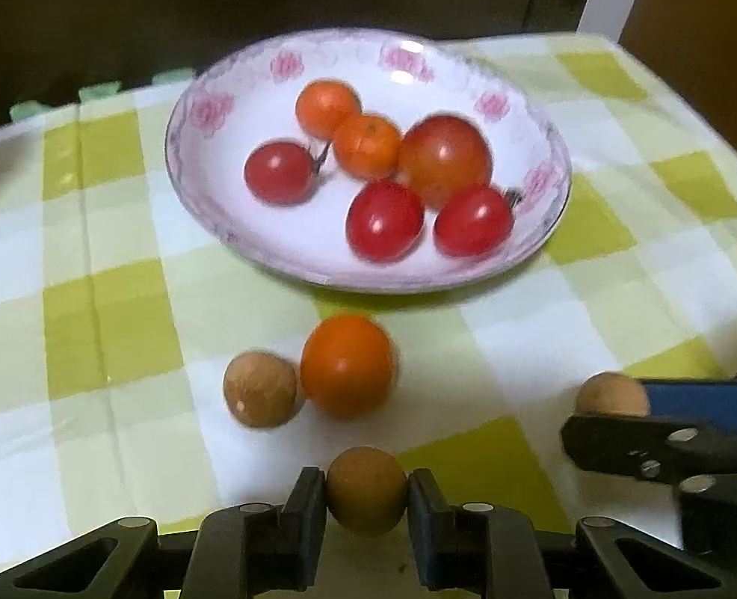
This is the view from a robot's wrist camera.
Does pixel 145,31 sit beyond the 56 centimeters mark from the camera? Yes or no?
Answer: No.
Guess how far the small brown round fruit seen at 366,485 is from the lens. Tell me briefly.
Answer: The small brown round fruit seen at 366,485 sits about 13.9 centimeters away.
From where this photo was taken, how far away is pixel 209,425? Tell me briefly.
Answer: It's 18.5 centimeters away.
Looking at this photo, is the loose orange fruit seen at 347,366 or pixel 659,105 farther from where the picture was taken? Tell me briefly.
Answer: Pixel 659,105 is more distant.
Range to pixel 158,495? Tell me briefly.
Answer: 16.8 centimeters, roughly.
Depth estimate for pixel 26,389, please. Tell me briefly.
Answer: The depth is 18.2 centimeters.
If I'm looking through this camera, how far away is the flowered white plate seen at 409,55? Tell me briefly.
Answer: I'd say 29.2 centimeters.
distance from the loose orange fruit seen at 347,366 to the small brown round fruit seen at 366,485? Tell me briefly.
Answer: Roughly 4.9 centimeters in a straight line.
